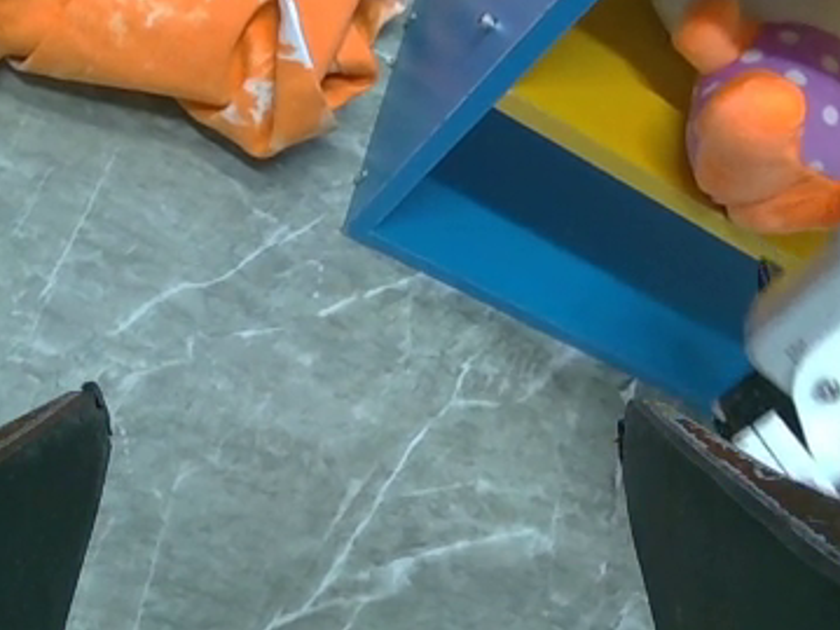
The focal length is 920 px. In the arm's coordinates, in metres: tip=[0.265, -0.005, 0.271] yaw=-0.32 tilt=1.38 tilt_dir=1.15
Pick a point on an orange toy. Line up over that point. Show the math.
Orange toy: pixel (780, 22)
Going straight down, the gripper lands at: (64, 621)
Error right in the image ~ 0.207 m
Error up in the image ~ 0.227 m
Image right, in the arm's axes = (cos(yaw), sin(yaw)) = (cos(-0.32), sin(-0.32)) = (0.949, -0.315)
Image up, in the arm's axes = (-sin(yaw), cos(yaw)) = (0.315, 0.949)
Move = error right * image right + error up * image up = 0.207 * (0.949, -0.315) + 0.227 * (0.315, 0.949) = (0.268, 0.150) m
New position = tip + move = (0.265, -0.005) + (0.268, 0.150) = (0.533, 0.145) m
Length of the move = sqrt(0.268**2 + 0.150**2) = 0.307 m
Lined up before the move (within 0.02 m)? 0.307 >= 0.02, so no
